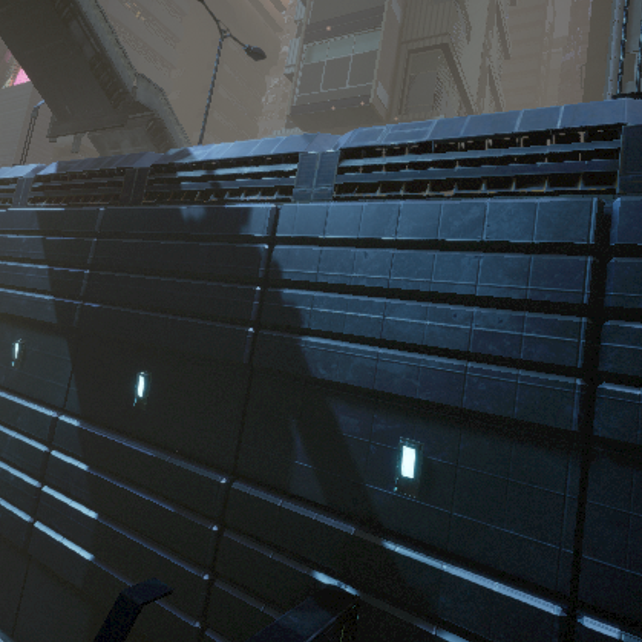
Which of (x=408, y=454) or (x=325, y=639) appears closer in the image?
(x=325, y=639)

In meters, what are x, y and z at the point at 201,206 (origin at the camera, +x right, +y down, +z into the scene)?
(-3.00, -2.88, 11.72)

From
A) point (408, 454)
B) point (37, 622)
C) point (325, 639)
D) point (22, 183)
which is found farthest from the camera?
point (22, 183)

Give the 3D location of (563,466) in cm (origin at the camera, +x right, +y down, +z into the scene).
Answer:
(350, 210, 803)

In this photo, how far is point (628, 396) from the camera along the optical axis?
7624mm

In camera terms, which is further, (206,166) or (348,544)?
(206,166)

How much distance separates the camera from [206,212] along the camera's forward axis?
11550mm

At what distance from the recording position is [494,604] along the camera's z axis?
7991 mm

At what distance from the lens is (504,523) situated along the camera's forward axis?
8.26 meters

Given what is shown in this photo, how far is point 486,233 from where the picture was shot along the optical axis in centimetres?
871

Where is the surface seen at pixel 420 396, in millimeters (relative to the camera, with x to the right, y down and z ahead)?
(1631, 1235, 8822)

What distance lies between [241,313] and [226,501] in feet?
13.0

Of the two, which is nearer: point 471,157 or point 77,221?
point 471,157

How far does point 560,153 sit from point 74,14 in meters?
17.3

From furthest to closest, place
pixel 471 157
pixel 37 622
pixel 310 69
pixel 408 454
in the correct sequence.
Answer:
pixel 310 69 > pixel 37 622 > pixel 471 157 > pixel 408 454

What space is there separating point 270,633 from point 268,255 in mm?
6833

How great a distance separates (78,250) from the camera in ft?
44.4

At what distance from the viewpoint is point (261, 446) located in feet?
33.6

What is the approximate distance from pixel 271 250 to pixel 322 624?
6.88 meters

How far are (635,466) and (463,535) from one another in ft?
8.66

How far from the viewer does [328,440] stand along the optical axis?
9643 mm

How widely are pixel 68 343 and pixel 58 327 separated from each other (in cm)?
74

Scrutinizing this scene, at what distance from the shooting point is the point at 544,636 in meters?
7.69
